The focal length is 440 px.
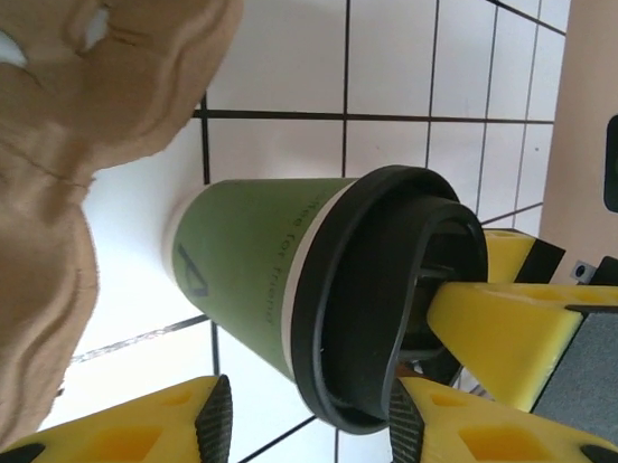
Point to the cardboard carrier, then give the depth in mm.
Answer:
(16, 245), 143 mm

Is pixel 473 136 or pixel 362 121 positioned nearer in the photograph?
pixel 362 121

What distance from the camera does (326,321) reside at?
0.12 m

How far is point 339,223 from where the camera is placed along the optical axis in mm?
123

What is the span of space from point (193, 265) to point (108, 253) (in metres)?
0.04

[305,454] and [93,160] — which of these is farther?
[305,454]

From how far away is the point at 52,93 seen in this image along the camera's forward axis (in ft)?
0.51

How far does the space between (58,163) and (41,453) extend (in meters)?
0.10

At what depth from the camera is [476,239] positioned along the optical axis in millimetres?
148

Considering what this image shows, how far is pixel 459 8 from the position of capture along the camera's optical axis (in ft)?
1.13

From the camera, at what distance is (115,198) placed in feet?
0.60

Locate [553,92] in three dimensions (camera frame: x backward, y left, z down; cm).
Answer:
(-52.3, -28.8, -16.4)

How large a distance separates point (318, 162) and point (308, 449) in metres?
0.20

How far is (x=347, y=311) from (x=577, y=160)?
589mm

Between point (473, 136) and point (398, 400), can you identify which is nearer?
point (398, 400)

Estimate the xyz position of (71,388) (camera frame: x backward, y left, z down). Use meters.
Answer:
(-0.182, 0.099, 0.066)

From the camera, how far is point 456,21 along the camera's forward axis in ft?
1.13

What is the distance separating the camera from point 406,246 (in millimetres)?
118
